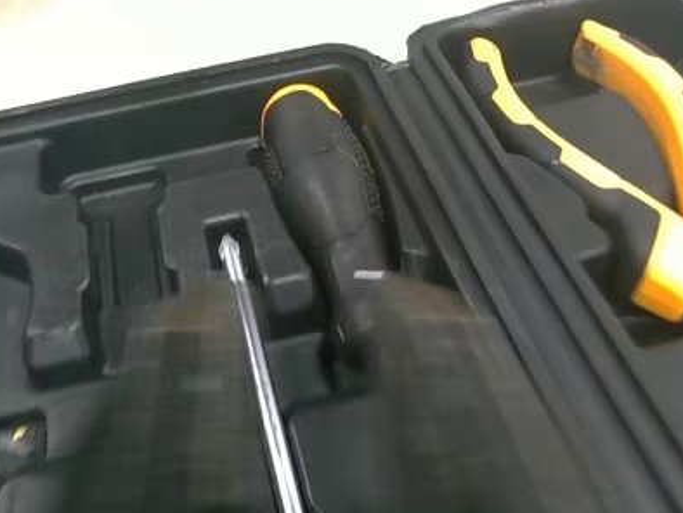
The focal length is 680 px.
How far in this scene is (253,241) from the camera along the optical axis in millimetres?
160

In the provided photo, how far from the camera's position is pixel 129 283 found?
0.527ft

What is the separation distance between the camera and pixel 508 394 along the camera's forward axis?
0.07m

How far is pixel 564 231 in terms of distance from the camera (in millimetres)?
156

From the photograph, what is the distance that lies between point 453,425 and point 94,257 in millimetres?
118

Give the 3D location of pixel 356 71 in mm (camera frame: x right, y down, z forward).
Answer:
(4, -51, 187)

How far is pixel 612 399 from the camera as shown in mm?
130

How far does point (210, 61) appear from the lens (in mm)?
229

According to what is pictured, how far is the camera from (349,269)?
0.498ft

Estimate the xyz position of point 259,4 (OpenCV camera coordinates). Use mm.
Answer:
(-31, -95, 251)

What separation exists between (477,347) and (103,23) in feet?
0.73

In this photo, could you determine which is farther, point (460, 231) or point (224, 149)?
point (224, 149)

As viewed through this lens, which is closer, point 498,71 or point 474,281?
point 474,281

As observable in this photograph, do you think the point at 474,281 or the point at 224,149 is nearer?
the point at 474,281

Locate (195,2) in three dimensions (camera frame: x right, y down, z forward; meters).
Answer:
(-0.056, -0.098, 0.253)

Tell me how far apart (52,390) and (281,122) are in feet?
0.28

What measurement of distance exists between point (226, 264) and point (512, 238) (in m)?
0.06

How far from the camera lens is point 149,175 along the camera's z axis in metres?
0.18

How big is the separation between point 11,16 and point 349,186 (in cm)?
17.6

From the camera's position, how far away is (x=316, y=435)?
133 millimetres

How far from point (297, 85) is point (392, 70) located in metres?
0.03
